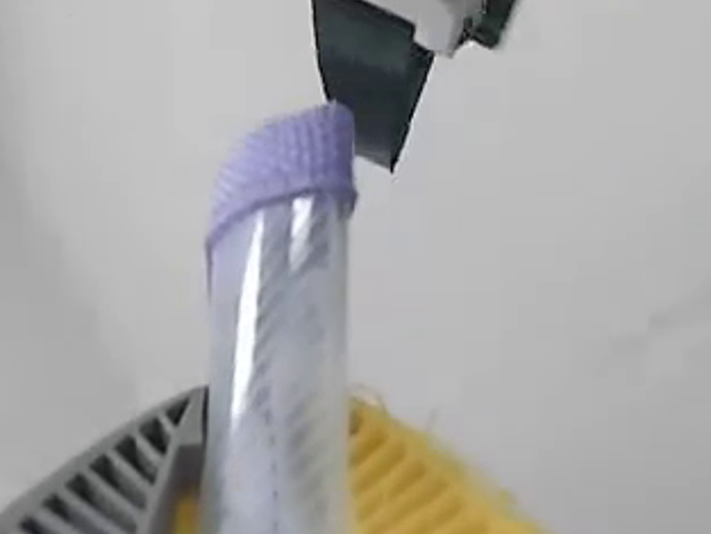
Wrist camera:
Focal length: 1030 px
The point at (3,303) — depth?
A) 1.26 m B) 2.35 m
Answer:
A
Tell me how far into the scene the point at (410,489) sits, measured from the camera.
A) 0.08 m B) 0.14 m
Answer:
B
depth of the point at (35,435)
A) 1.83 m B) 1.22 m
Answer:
B
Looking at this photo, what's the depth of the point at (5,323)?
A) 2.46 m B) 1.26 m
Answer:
B
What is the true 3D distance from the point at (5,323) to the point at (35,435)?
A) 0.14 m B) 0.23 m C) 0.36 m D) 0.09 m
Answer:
A
